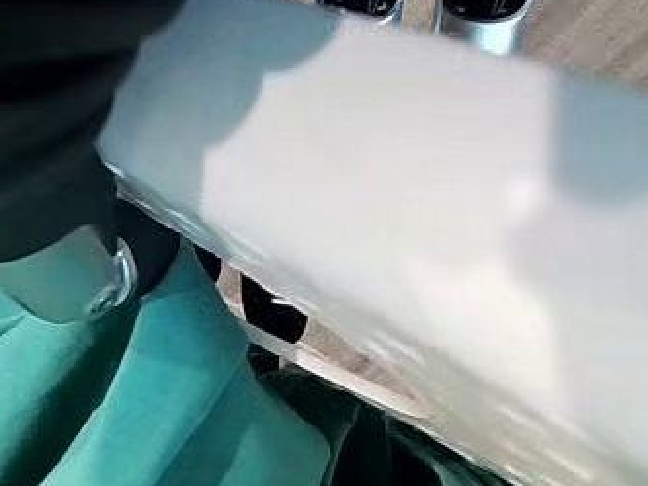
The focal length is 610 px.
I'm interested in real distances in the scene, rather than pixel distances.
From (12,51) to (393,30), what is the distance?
3.5 cm

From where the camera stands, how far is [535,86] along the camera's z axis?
0.191ft

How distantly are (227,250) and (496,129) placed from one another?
0.04m

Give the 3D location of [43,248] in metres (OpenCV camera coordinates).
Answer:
(-0.035, 0.001, 0.075)

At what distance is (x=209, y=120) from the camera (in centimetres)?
6.6

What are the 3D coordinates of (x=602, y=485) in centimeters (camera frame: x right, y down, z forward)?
(3.2, 2.8, 7.2)

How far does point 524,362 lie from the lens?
6.2cm

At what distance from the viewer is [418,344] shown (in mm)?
66

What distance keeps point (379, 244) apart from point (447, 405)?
1.42 inches

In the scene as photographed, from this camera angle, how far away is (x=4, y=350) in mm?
109

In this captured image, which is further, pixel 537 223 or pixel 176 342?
pixel 176 342

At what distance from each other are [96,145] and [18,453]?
67 mm

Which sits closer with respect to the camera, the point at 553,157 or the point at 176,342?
the point at 553,157

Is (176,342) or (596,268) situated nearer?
(596,268)

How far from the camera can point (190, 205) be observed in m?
0.07

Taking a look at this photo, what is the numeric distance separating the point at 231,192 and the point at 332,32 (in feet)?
0.06

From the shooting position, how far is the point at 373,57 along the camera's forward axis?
6.2cm

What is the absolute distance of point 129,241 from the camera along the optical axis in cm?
8.5

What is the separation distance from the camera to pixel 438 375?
73mm

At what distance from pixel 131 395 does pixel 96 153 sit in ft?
0.12

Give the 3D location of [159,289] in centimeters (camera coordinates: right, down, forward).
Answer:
(-2.5, 0.7, 9.3)
